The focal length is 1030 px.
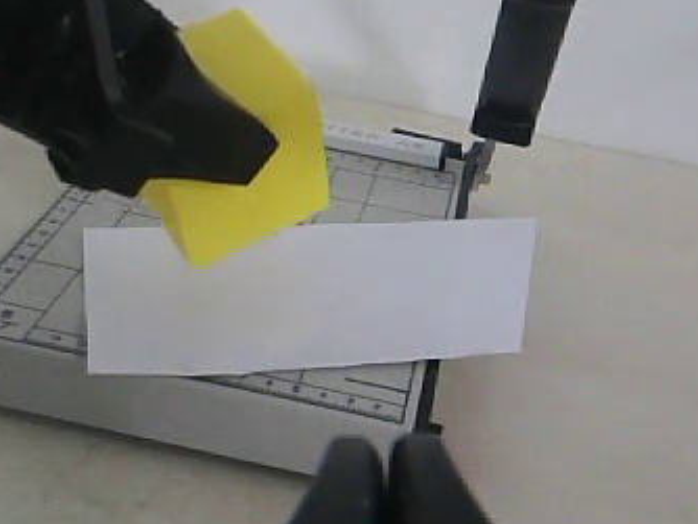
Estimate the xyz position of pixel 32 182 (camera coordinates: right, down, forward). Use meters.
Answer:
(-0.166, -0.042, 0.548)

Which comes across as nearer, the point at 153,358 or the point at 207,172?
the point at 207,172

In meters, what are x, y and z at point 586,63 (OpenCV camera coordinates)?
(0.151, -0.126, 0.645)

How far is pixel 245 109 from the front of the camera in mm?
328

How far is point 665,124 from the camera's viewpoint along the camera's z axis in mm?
655

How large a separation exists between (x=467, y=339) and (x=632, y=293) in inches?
6.15

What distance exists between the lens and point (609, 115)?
26.03 inches

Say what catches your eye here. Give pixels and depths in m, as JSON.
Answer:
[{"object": "cutter blade", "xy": [531, 9], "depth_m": 0.243}, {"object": "cube", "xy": [287, 132], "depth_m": 0.351}, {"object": "paper", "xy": [356, 301], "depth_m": 0.422}]

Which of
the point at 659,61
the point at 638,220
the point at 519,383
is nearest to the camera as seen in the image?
the point at 519,383

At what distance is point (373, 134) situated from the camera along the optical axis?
54.7 cm

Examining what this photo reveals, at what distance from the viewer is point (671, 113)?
0.651 meters

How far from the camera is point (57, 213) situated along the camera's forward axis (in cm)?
45.6

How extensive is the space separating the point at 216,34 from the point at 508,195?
0.292 metres

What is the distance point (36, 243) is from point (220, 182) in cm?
12.7

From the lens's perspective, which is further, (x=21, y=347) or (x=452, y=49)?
(x=452, y=49)

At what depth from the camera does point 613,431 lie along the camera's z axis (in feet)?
1.418

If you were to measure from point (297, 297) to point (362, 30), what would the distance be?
0.301 m

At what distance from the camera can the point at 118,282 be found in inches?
16.32
